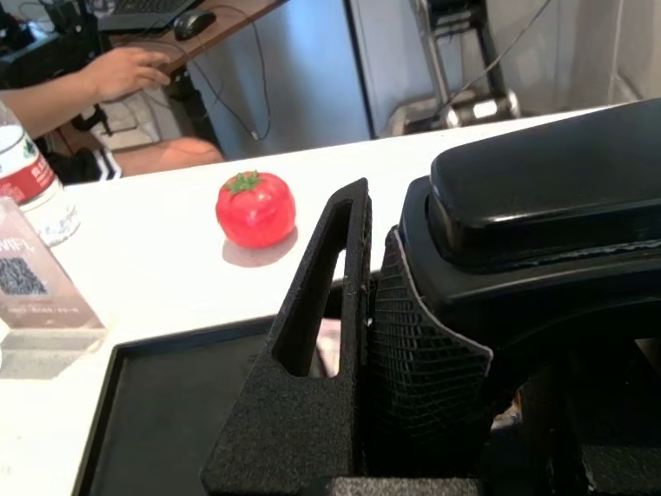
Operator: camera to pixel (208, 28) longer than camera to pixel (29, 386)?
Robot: Yes
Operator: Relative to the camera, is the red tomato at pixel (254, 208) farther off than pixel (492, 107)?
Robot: No
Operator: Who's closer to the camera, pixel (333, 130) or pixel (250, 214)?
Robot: Pixel (250, 214)
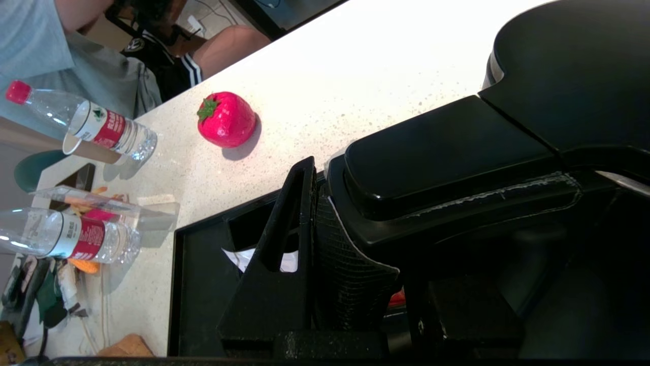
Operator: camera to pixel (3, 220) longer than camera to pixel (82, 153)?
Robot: No
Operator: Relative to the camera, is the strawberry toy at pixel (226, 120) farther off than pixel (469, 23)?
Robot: Yes
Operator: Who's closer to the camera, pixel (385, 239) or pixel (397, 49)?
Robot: Pixel (385, 239)
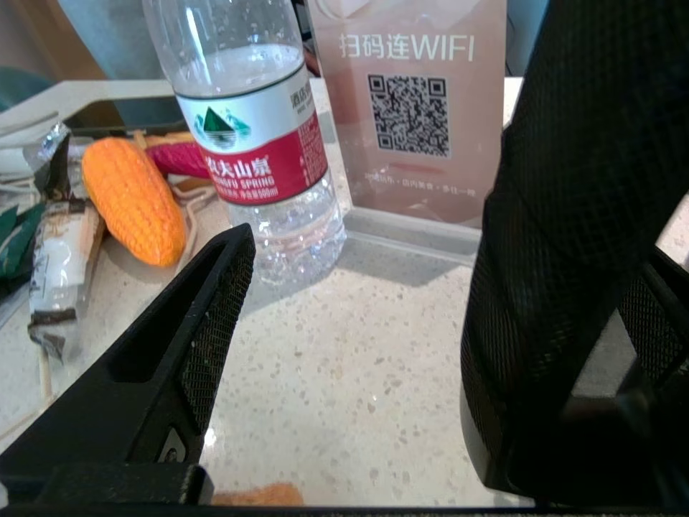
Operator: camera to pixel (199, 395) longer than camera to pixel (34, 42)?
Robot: No
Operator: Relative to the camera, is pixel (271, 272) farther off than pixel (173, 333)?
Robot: Yes
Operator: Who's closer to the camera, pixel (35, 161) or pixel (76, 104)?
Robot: Pixel (35, 161)
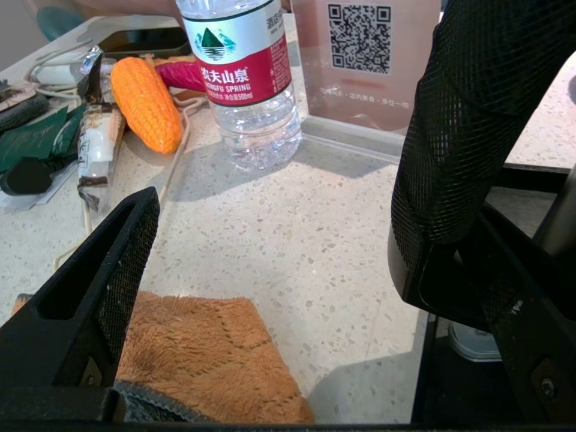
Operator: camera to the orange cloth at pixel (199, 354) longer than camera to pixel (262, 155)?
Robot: No
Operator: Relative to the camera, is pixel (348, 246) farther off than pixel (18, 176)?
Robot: No
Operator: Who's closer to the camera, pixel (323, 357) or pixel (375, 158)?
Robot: Pixel (323, 357)
